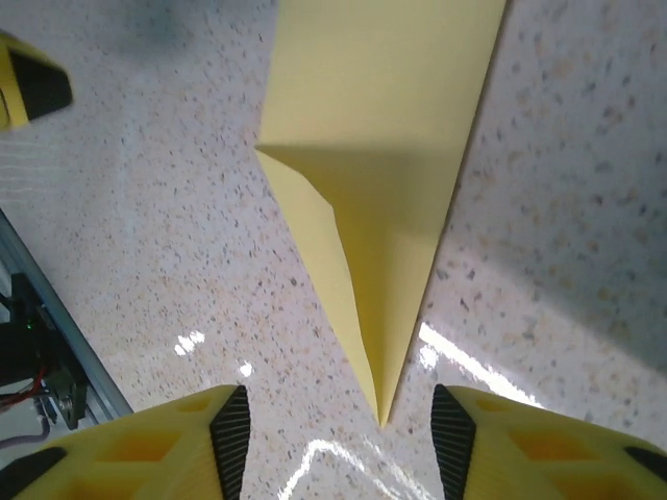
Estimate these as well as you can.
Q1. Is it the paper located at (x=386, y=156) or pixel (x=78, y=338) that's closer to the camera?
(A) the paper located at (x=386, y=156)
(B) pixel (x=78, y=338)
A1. A

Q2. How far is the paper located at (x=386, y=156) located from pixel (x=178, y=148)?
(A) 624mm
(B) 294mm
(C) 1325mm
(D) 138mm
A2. D

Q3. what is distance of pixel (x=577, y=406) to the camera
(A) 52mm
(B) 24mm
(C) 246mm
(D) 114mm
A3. D

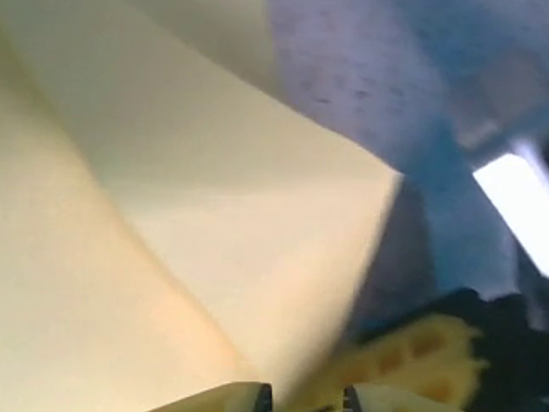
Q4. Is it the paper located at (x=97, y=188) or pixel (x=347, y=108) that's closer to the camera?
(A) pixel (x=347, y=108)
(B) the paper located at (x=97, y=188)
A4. B

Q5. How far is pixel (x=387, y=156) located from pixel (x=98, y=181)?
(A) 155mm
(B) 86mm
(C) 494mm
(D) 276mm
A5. B

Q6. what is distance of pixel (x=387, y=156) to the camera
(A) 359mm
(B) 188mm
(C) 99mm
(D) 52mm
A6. B

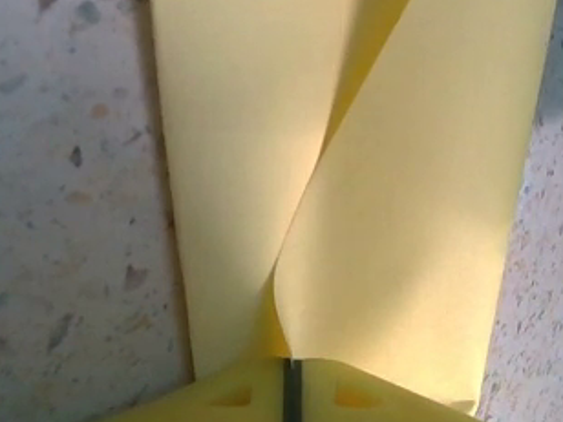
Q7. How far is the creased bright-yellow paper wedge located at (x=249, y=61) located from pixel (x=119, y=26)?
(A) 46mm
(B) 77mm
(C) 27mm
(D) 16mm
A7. D

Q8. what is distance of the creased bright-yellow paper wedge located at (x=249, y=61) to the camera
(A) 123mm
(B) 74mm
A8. B

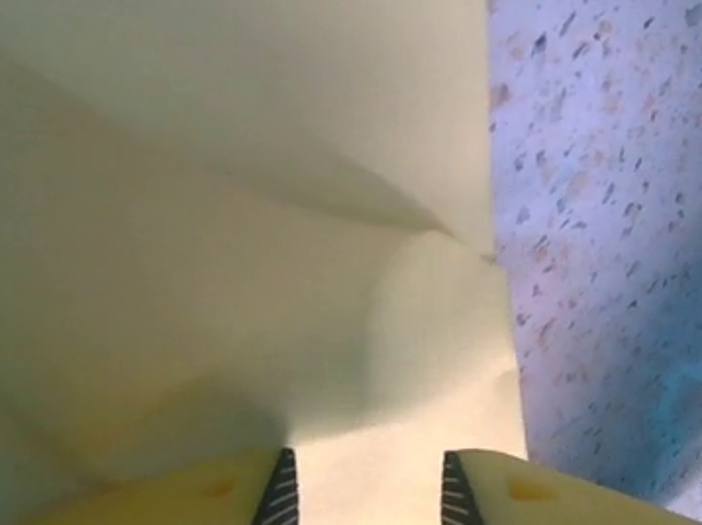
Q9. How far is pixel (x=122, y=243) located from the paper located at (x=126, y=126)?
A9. 11mm

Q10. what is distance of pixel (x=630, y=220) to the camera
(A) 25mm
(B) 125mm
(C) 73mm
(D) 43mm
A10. B

